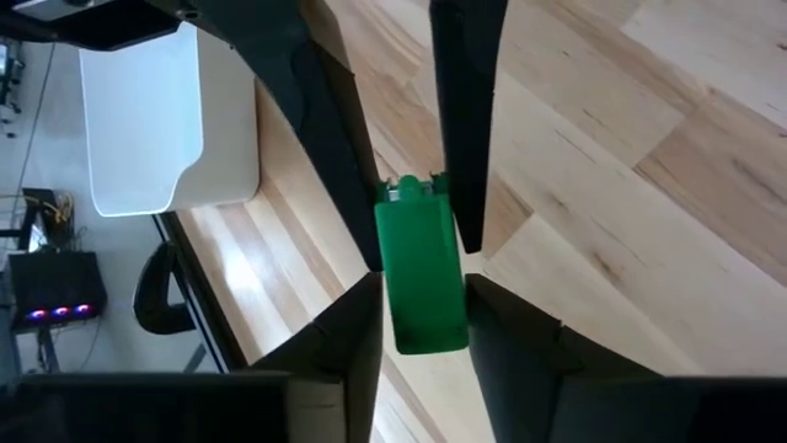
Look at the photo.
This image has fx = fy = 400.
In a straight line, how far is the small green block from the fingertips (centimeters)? 2.9
